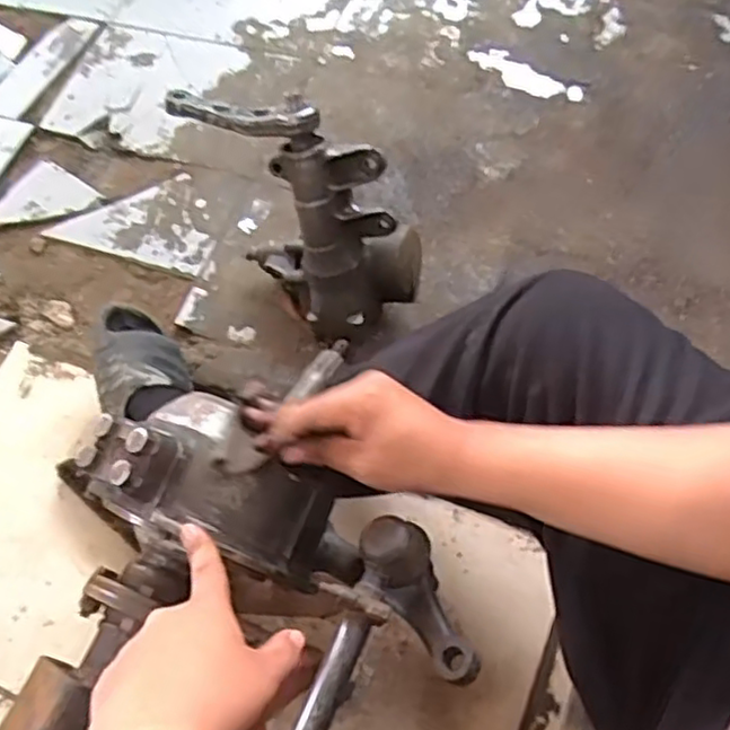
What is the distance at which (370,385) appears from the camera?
21.04 inches

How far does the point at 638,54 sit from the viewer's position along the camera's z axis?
3.680ft

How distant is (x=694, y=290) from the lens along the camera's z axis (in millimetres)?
959

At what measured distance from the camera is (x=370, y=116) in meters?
1.117

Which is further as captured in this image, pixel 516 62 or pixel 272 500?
pixel 516 62

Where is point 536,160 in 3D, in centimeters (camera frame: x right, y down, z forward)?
(24.1, -28.6, 107.7)

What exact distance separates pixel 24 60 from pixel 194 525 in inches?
40.38

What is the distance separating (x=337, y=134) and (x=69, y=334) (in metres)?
0.485

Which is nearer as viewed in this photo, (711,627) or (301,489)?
(711,627)

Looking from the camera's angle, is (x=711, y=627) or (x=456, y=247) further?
(x=456, y=247)

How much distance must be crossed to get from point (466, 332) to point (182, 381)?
1.262ft

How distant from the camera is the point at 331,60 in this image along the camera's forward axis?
118.6cm

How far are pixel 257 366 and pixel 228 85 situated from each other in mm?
488

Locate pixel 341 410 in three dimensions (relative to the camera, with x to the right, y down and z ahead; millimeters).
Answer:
(-17, 32, 517)

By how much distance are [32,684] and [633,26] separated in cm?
114.3

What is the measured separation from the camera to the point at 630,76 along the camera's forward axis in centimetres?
110.9

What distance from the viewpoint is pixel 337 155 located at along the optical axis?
80.8 cm

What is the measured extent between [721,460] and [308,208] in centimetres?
51.4

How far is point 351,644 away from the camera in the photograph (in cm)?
49.4

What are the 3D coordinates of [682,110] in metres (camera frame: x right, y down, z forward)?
(0.439, -0.352, 1.070)

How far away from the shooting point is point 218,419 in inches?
21.81

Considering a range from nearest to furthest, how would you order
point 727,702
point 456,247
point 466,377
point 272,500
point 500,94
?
point 727,702 → point 272,500 → point 466,377 → point 456,247 → point 500,94

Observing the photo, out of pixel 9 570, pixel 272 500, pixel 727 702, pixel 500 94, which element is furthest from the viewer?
pixel 500 94
